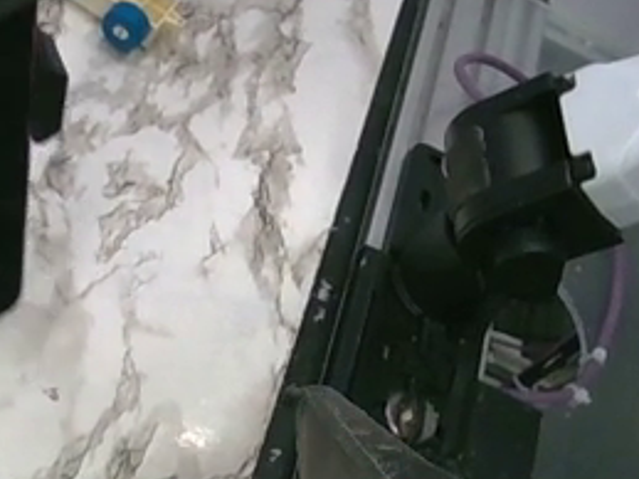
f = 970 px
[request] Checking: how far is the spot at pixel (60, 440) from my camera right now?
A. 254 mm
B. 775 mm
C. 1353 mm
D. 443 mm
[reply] D. 443 mm
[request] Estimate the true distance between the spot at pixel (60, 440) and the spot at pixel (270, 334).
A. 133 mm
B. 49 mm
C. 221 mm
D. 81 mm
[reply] A. 133 mm
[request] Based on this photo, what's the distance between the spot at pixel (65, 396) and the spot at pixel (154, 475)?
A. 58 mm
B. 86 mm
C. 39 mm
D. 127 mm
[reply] A. 58 mm
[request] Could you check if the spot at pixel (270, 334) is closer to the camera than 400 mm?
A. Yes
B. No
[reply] B. No
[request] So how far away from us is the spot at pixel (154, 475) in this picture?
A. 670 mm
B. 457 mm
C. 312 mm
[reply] B. 457 mm
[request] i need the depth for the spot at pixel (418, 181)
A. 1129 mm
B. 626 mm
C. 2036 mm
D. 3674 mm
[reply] B. 626 mm
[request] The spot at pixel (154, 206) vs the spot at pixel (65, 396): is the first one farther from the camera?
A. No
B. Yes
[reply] B. Yes
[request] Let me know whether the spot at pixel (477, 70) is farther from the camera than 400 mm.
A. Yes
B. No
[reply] A. Yes
